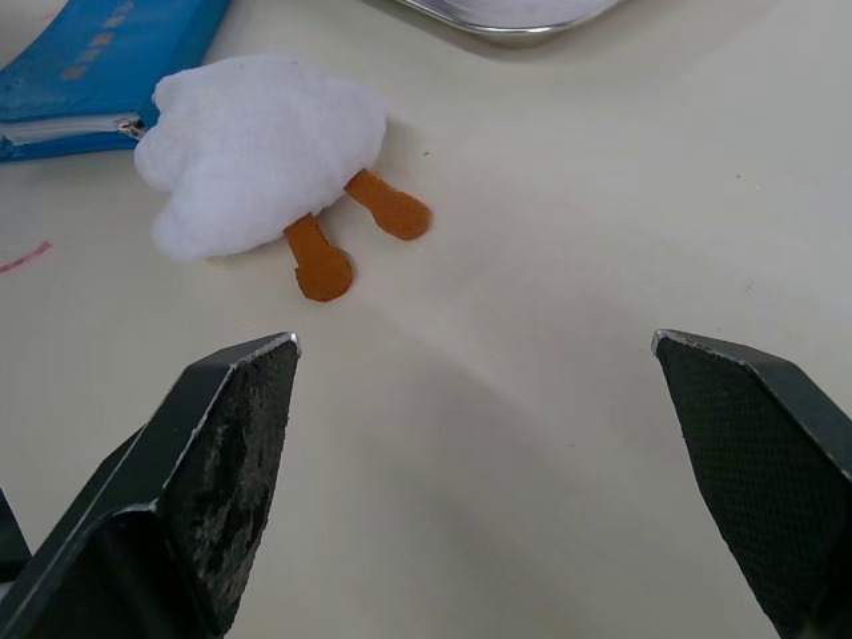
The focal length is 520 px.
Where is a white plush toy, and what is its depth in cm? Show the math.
Position in the image: (261, 139)
Endpoints: (148, 132), (429, 215)
Size in the image = √((429 - 148)² + (215 - 132)²) = 293 px
Actual size ≈ 10.2 cm
Depth = focal length · actual size / size in the image = 520 · 10.2 / 293 = 18.1 cm
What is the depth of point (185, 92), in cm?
18.1
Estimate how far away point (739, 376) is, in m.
0.073
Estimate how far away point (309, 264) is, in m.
0.179
